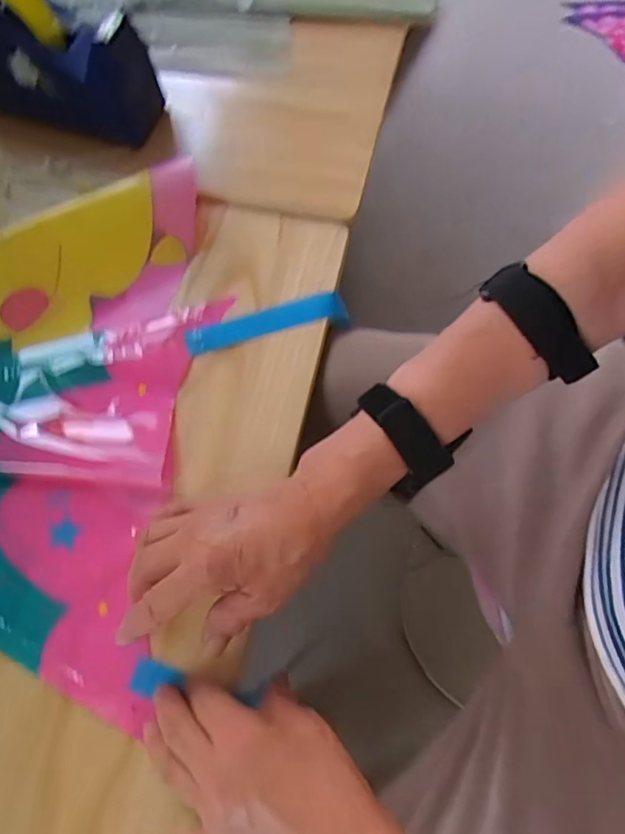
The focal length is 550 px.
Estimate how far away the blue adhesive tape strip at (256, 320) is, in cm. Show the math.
Opposite edges: (184, 340), (345, 307)
Actual span ≈ 14.4 cm
Apparent span = √((345 − 184)² + (340 − 307)²) = 164 px
Distance from the camera = focal length × actual span ÷ apparent span = 550 × 14.4 ÷ 164 = 48.3 cm
